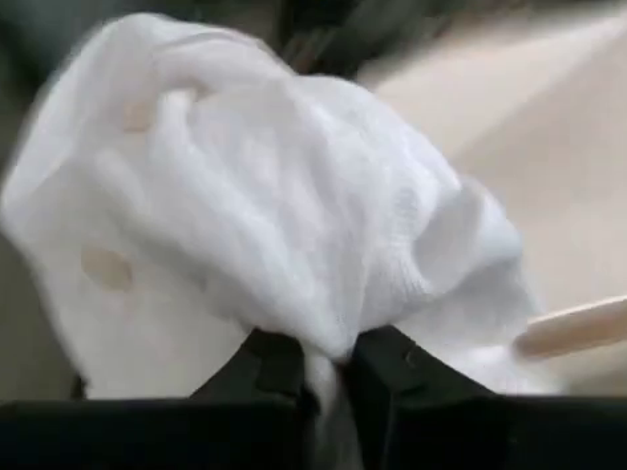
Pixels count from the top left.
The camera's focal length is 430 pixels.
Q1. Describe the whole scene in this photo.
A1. A bunched-up piece of white material with a couple of tan spots fills much of the blurry view. Two black gripper jaws are at the bottom, and there are pale beige surfaces and a tan rod-like thing nearby. The rest of the background is dark and hard to make out.

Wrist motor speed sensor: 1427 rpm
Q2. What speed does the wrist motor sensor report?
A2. The wrist motor sensor reports 1427 rpm.

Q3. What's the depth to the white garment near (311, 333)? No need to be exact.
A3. Maybe 0.08 m.

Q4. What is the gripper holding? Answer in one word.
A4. Cloth

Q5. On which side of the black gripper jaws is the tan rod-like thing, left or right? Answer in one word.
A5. Right

